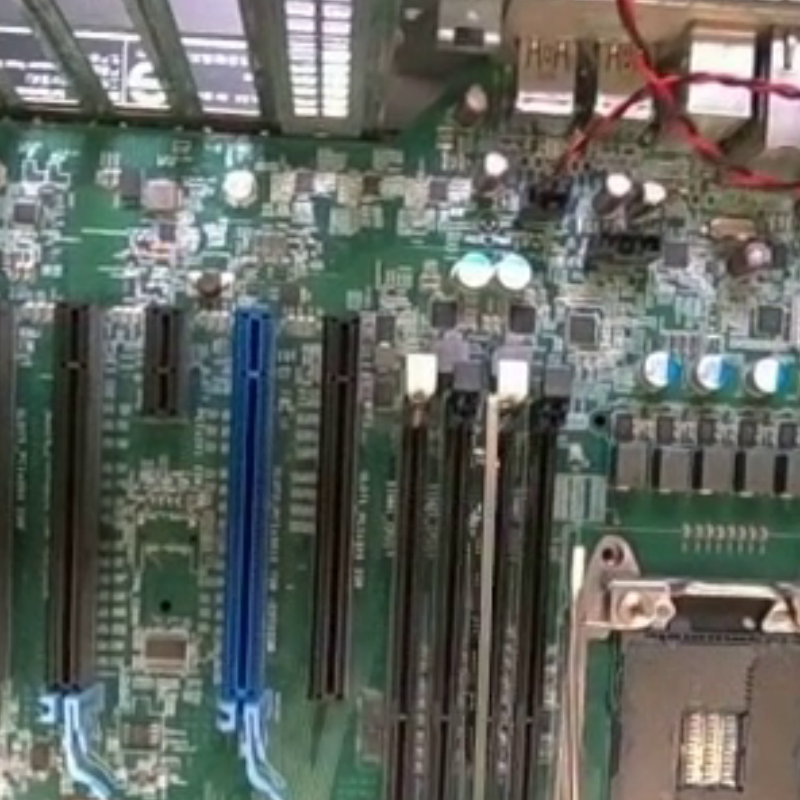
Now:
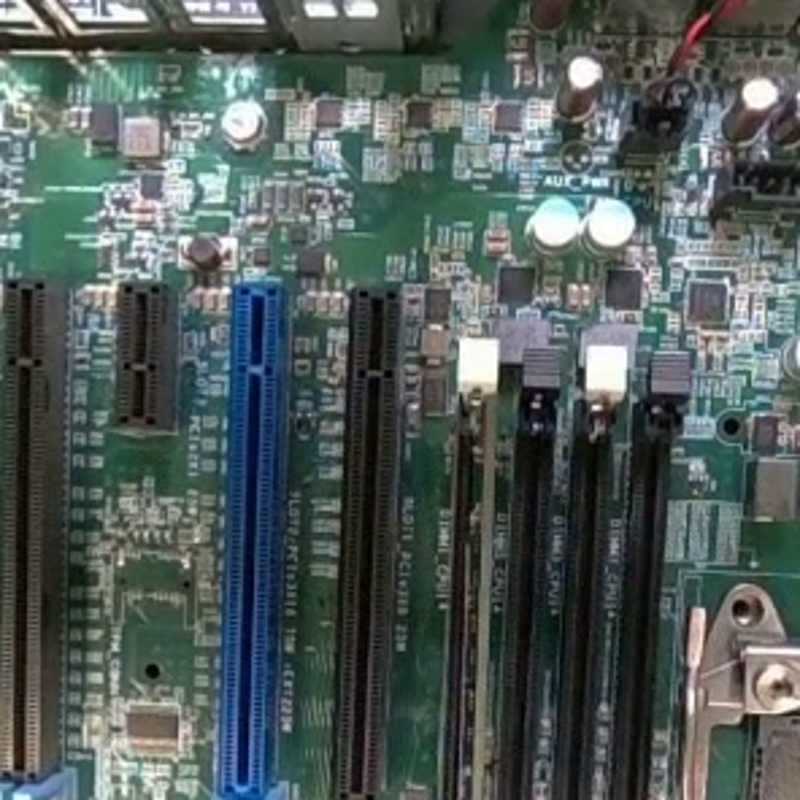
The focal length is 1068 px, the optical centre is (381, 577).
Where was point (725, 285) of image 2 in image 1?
[595, 318]
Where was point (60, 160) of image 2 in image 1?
[94, 209]
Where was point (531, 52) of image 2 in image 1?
[454, 144]
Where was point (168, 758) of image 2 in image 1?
[177, 674]
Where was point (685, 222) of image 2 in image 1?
[566, 272]
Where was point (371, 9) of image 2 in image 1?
[344, 109]
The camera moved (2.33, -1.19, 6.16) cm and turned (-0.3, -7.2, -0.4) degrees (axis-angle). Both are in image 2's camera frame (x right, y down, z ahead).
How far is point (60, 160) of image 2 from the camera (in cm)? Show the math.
Same point in image 1: (94, 209)
Lens distortion: small
With the camera's turn undone = (94, 209) rotated by (0.3, 7.2, 0.4) degrees = (236, 211)
Disparity in x = 236 − 60 = 176 px
Pixels from centre = 236 − 381 = -145 px
Depth = (focal length × move right − pixels from centre × move ahead) ÷ disparity = (1068 × 2.33 − (-145) × 6.16) ÷ 176 = (2488.44 − (-893.2)) ÷ 176 = 3381.64 ÷ 176 = 19.2 cm
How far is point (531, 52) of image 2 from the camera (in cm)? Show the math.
Same point in image 1: (454, 144)
Lens distortion: small
With the camera's turn undone = (454, 144) rotated by (0.3, 7.2, 0.4) degrees = (594, 131)
Disparity in y = 131 − 52 = 79 px
Pixels from centre = 131 − 577 = -446 px
Depth = (focal length × move down − pixels from centre × move ahead) ÷ disparity = (1068 × (-1.19) − (-446) × 6.16) ÷ 79 = (-1270.92 − (-2747.36)) ÷ 79 = 1476.44 ÷ 79 = 18.7 cm
